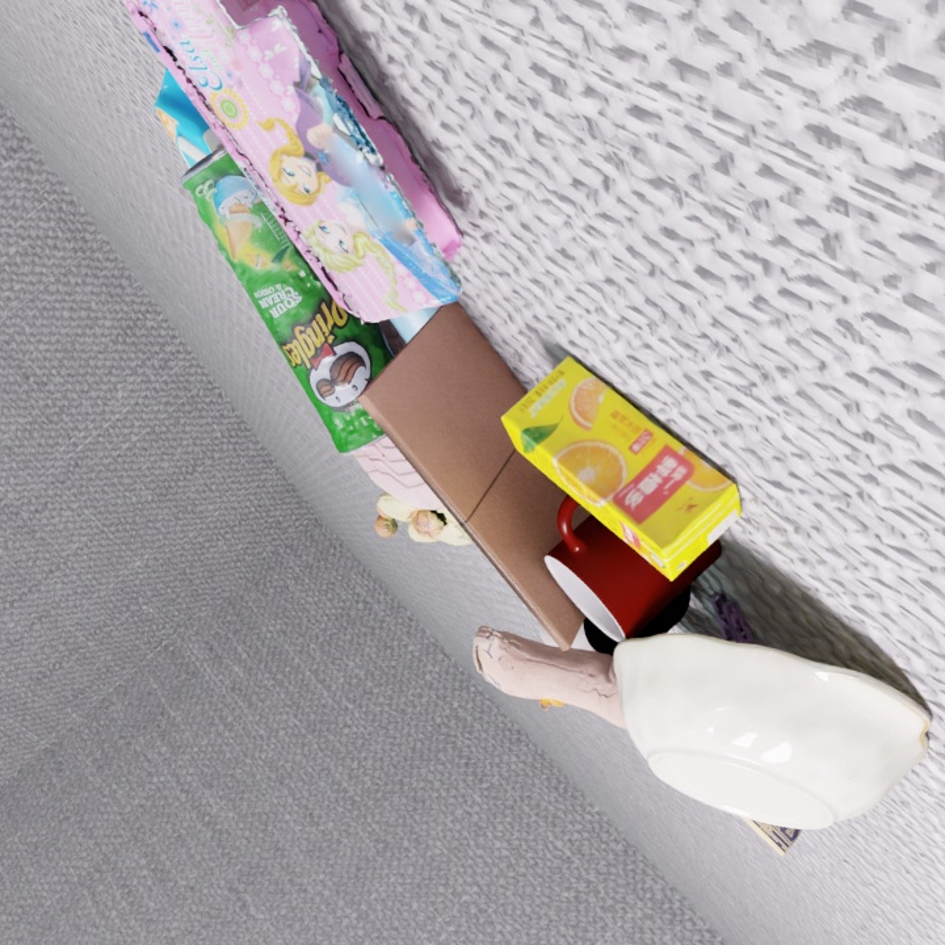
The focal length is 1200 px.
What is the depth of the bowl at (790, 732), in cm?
72.0
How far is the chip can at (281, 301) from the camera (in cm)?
83.3
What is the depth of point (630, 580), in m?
0.71
